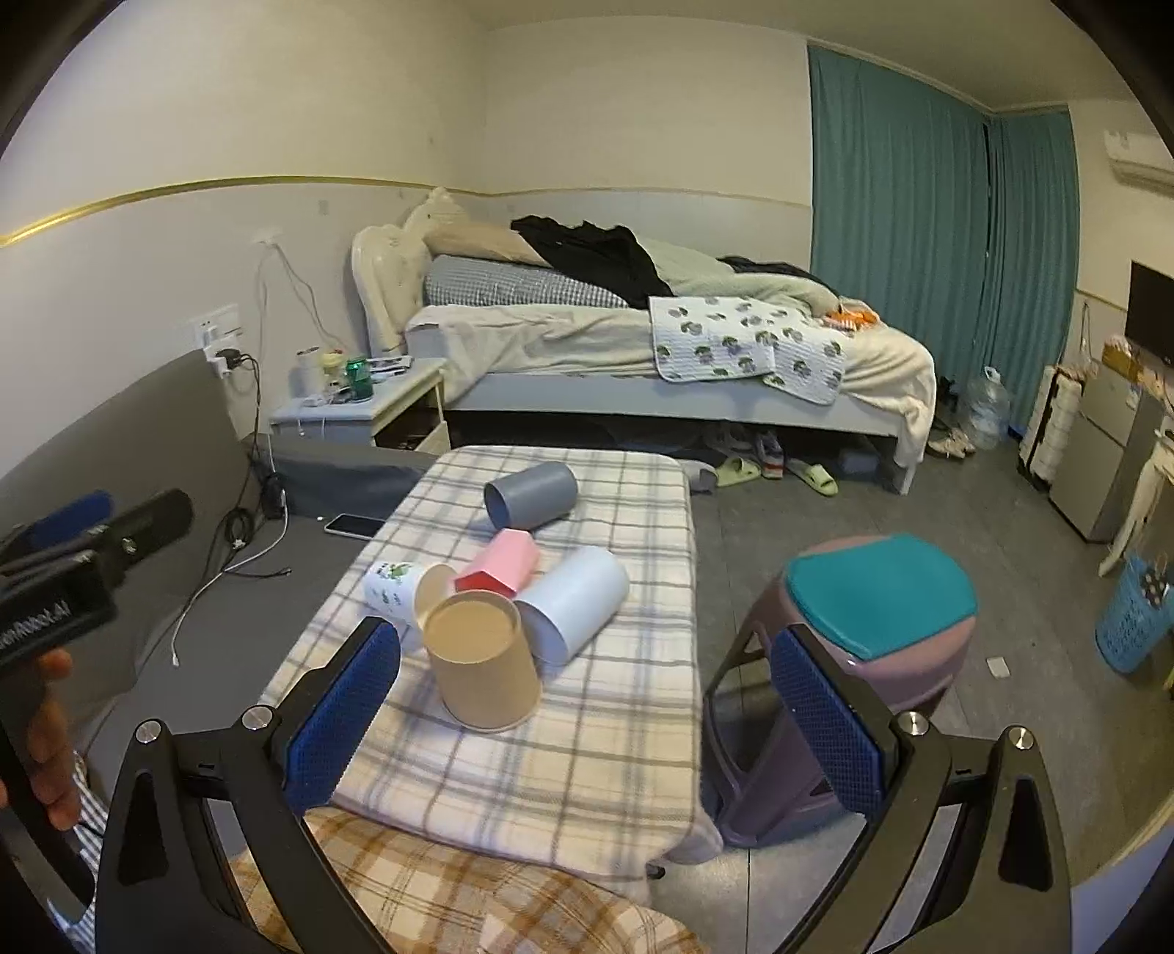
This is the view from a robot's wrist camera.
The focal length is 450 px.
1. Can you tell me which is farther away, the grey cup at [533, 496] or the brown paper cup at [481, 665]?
The grey cup
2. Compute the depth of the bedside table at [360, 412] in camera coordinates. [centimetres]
103.7 centimetres
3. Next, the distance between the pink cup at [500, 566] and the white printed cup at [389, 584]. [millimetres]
107 millimetres
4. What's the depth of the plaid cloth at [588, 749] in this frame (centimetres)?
30.8 centimetres
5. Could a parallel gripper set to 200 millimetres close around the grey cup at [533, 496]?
Yes
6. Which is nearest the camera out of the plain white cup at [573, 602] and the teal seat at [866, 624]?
The plain white cup
